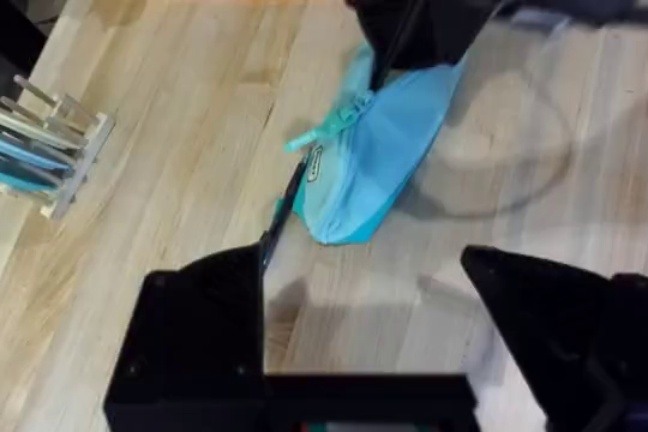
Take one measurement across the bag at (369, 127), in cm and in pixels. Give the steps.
Actual size ≈ 14.3 cm
Opposite edges: (307, 225), (406, 72)
Size in pixels = √((406 − 307)² + (225 − 72)²) = 182 px
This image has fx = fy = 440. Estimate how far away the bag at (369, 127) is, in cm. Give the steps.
Depth = focal length × actual size / size in pixels = 440 × 14.3 / 182 = 34.6 cm
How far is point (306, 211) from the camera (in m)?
0.378
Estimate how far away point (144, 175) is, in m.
0.465
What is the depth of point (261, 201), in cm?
42.8
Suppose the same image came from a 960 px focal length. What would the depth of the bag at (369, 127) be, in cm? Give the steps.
Depth = focal length × actual size / size in pixels = 960 × 14.3 / 182 = 75.4 cm
